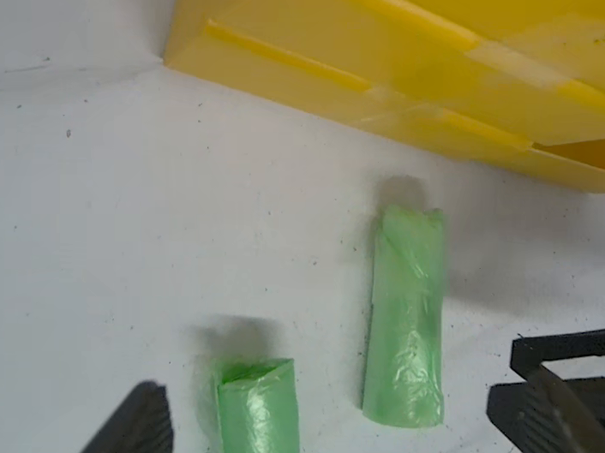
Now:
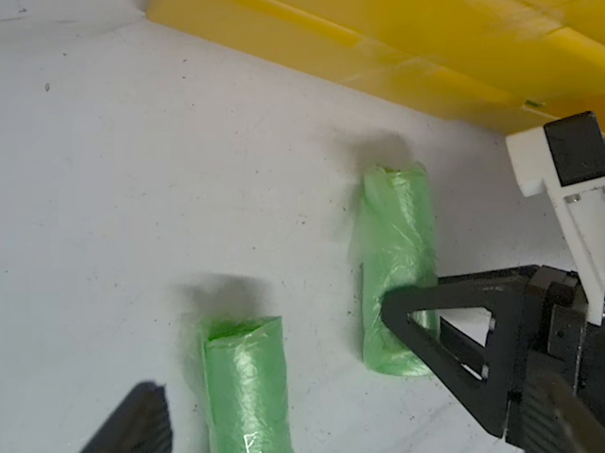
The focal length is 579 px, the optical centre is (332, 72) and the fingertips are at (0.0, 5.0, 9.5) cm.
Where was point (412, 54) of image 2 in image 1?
[423, 100]
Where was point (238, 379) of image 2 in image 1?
[251, 423]
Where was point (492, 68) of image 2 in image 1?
[501, 114]
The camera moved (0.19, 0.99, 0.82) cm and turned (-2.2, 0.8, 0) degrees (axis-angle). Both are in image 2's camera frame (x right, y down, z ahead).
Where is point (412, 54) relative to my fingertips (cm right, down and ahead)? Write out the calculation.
Same point in image 1: (423, 100)
Lens distortion: small, but non-square pixels can throw off triangulation
Estimated depth ~ 27.9 cm
Right of the camera = (x - centre x) * depth / focal length = (412 - 332) * 27.9 / 579 = 3.9 cm
Down from the camera = (y - centre y) * depth / focal length = (54 - 72) * 27.9 / 579 = -0.9 cm
Offset = (right, down, depth) - fingertips = (3.9, -0.9, 27.9) - (0.0, 5.0, 9.5) = (3.9, -5.9, 18.4) cm
Between the fingers? no
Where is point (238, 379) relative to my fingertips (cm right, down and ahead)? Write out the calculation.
Same point in image 1: (251, 423)
Lens distortion: small, but non-square pixels can throw off triangulation
Estimated depth ~ 25.9 cm
Right of the camera ~ -4.3 cm
Down from the camera ~ 12.9 cm
Offset = (right, down, depth) - fingertips = (-4.3, 12.9, 25.9) - (0.0, 5.0, 9.5) = (-4.3, 7.9, 16.4) cm
Between the fingers? no
